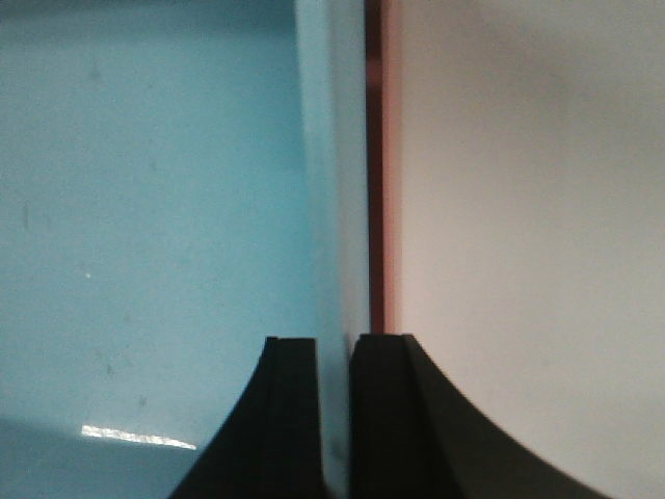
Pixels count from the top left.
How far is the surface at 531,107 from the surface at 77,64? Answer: 0.189 meters
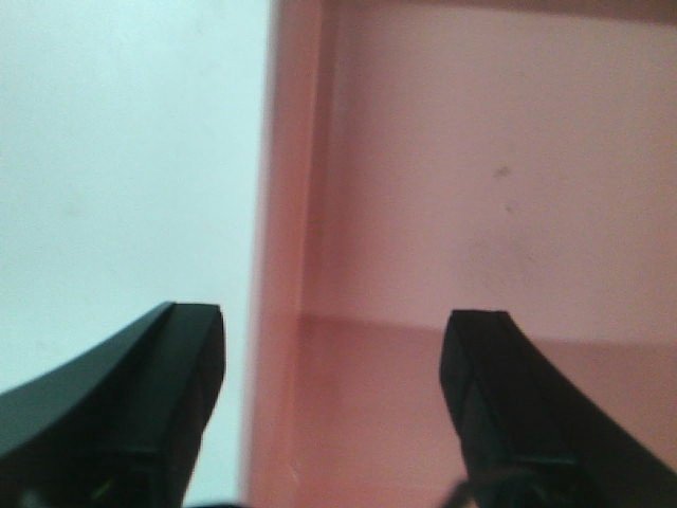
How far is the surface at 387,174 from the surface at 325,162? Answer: 0.033 meters
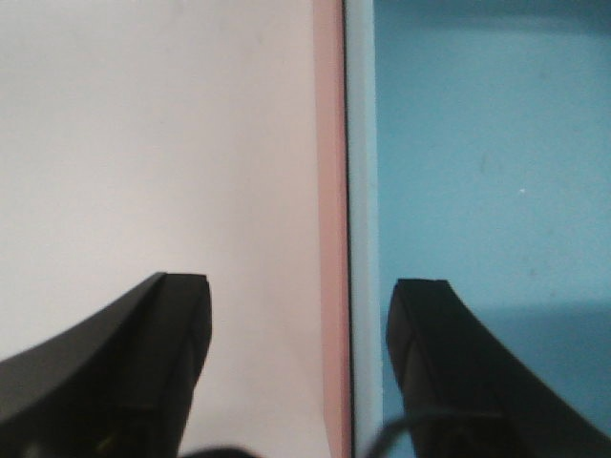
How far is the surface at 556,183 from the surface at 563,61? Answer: 0.075 meters
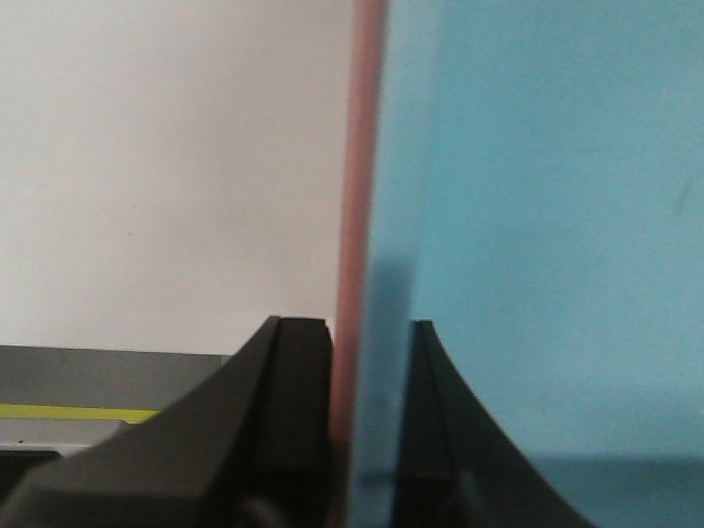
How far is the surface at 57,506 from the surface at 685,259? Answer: 0.195 meters
